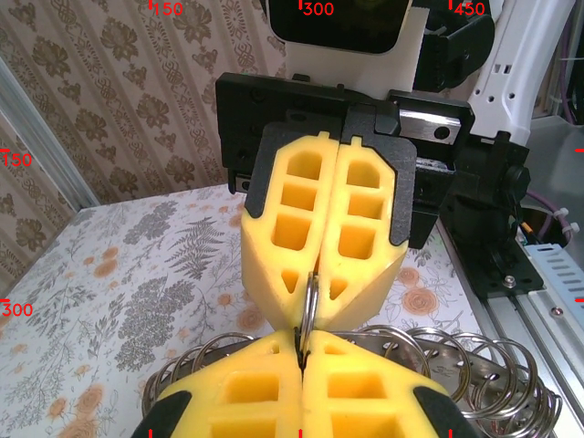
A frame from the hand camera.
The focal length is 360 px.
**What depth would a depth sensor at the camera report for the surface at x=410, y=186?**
Roughly 113 millimetres.

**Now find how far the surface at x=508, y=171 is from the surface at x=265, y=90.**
325 millimetres or so.

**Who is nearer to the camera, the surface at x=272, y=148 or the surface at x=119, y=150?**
The surface at x=272, y=148 is closer.

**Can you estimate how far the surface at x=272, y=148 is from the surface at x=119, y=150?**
Close to 753 millimetres.

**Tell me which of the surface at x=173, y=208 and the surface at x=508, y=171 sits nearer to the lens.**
The surface at x=508, y=171, I think.

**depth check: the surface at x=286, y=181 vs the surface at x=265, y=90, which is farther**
My answer is the surface at x=265, y=90.

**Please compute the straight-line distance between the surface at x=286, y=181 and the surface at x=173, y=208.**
My estimate is 636 millimetres.

